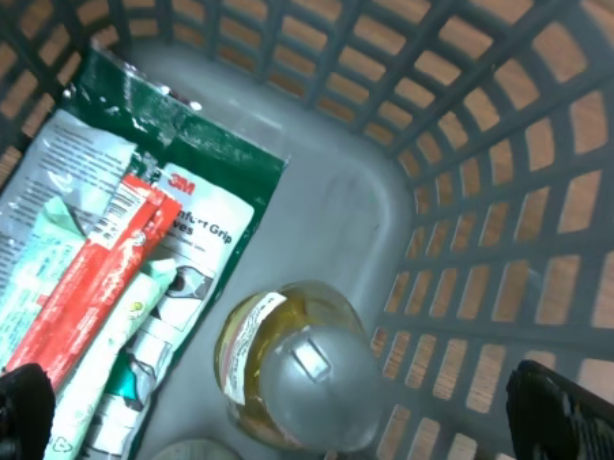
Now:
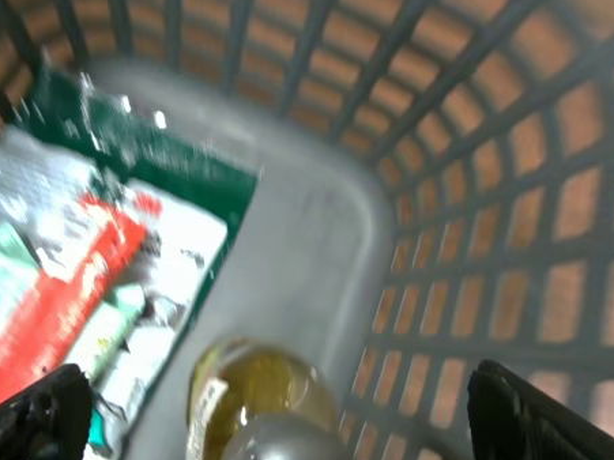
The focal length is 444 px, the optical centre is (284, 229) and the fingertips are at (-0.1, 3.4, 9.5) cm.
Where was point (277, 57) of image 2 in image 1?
[308, 52]
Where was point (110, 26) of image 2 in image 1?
[154, 15]
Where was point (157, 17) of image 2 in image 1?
[198, 8]
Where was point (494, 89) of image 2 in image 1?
[511, 91]
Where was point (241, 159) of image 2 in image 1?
[270, 145]
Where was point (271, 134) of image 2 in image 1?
[299, 123]
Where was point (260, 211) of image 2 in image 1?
[286, 195]
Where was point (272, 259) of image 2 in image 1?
[295, 240]
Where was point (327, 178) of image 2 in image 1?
[350, 167]
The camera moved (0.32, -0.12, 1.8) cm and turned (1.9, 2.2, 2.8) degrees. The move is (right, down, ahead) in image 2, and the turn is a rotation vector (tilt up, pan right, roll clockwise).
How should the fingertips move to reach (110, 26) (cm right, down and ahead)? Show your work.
Match in image 1: (154, 15)
Lens distortion: small
With the camera's turn undone = (154, 15) rotated by (-1.9, -2.2, -2.8) degrees = (127, 37)
Parallax in x = 127 - 110 = 17 px
Pixels from centre = 127 - 284 = -157 px
Depth = (focal length × move right - pixels from centre × move ahead) / parallax = (444 × 0.32 - (-157) × 1.8) / 17 = (142.08 - (-282.6)) / 17 = 424.68 / 17 = 25.0 cm
Right of the camera ≈ -9.9 cm
Down from the camera ≈ -11.6 cm
From the fingertips = (right, down, depth) - fingertips = (-9.9, -11.6, 25.0) - (-0.1, 3.4, 9.5) = (-9.8, -15.0, 15.5) cm
Would closing now pinch that exact spot? no
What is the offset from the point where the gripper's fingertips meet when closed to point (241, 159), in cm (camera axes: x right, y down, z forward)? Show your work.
Match in image 1: (270, 145)
Lens distortion: small
With the camera's turn undone = (270, 145) rotated by (-1.9, -2.2, -2.8) degrees = (249, 161)
Parallax in x = 249 - 241 = 8 px, too small to triangulate
Estimated depth ≈ 27.6 cm
Right of the camera = (x - centre x) × depth / focal length = (241 - 284) × 27.6 / 444 = -2.7 cm
Down from the camera = (y - centre y) × depth / focal length = (159 - 229) × 27.6 / 444 = -4.4 cm
From the fingertips = (right, down, depth) - fingertips = (-2.7, -4.4, 27.6) - (-0.1, 3.4, 9.5) = (-2.6, -7.8, 18.1) cm
Would closing now pinch that exact spot? no
